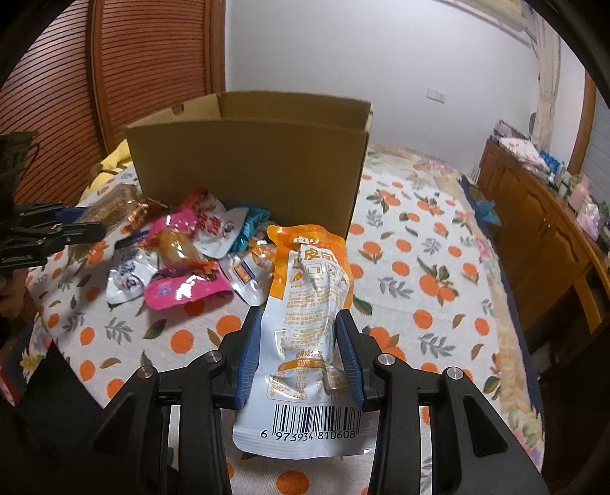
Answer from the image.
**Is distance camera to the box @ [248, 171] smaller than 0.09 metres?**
No

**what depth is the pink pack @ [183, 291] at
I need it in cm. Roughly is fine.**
17

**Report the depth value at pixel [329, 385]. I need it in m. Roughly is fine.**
0.09

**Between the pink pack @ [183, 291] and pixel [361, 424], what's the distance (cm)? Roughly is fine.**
16

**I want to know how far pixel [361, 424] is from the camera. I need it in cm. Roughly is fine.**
7

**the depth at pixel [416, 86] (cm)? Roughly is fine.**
141

